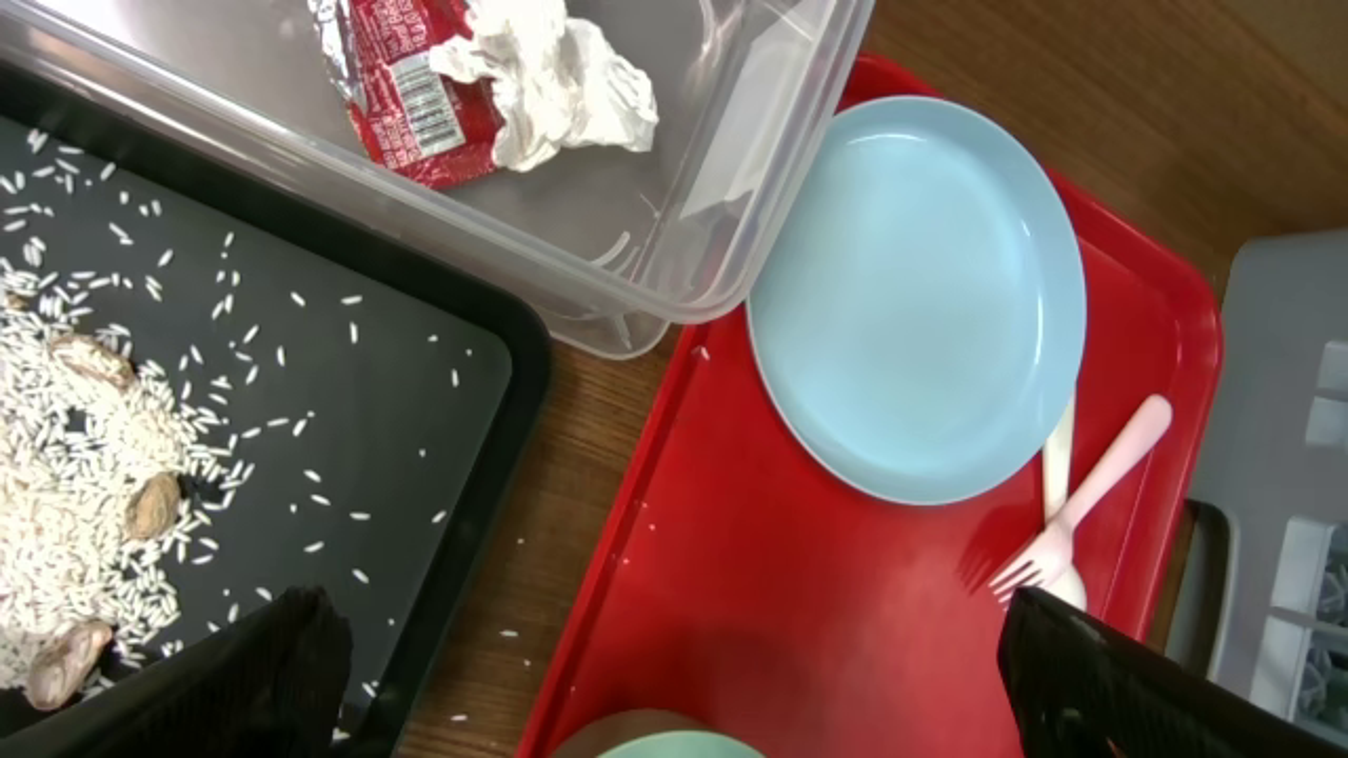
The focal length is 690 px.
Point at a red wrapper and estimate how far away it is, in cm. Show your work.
Pixel: (428, 123)
Edge pixels: (365, 93), (489, 93)
Size in the image = 489 - 365 = 124 px
Real size: about 4.2 cm
Distance = focal length * real size / size in the image = 690 * 4.2 / 124 = 23.4 cm
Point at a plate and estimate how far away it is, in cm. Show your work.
Pixel: (919, 293)
Edge pixels: (846, 480), (1009, 136)
Size in the image = sqrt((1009 - 846)^2 + (480 - 136)^2) = 381 px
Real size: about 18.2 cm
Distance = focal length * real size / size in the image = 690 * 18.2 / 381 = 33.0 cm
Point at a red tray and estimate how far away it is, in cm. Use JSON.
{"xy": [788, 617], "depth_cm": 30.6}
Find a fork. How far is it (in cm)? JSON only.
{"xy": [1037, 567], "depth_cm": 32.8}
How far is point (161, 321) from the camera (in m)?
0.227
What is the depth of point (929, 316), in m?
0.330
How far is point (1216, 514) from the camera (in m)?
0.374
